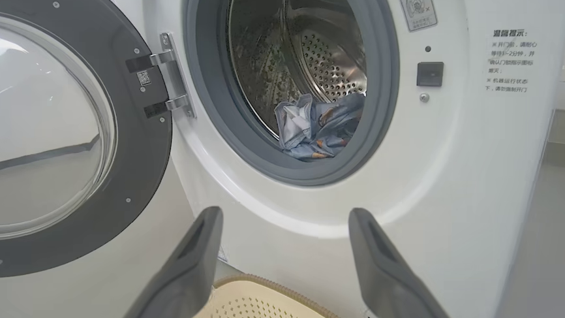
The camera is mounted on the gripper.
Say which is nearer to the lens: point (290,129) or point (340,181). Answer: point (340,181)
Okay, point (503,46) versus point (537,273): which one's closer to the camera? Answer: point (503,46)
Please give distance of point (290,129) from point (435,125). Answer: 25.9 cm
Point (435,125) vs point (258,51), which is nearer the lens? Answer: point (435,125)
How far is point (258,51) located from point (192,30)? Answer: 29.0 cm
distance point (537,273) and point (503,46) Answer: 59.4 cm
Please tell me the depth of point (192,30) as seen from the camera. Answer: 47.9 cm
